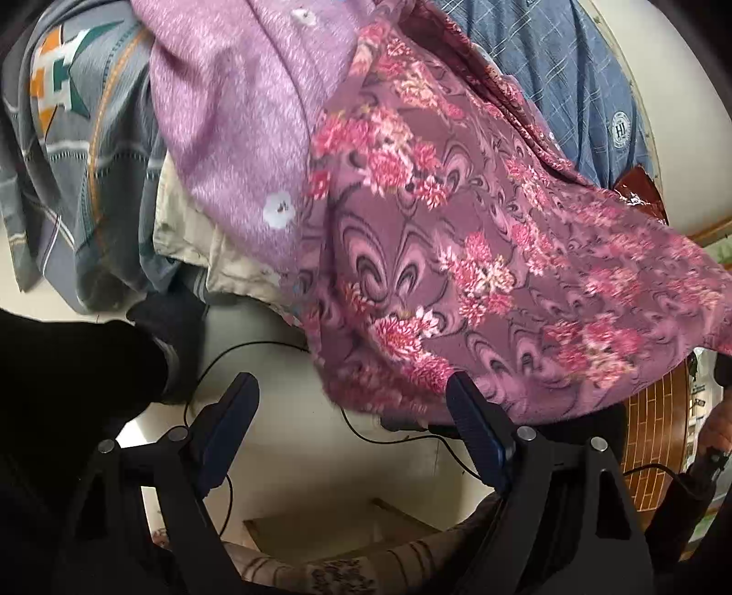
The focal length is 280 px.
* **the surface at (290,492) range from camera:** 438 mm.
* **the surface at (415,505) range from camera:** 545 mm.
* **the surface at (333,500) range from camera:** 469 mm.
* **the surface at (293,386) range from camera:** 500 mm.
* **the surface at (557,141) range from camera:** 486 mm.
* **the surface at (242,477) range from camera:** 406 mm.
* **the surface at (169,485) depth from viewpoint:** 46 mm.
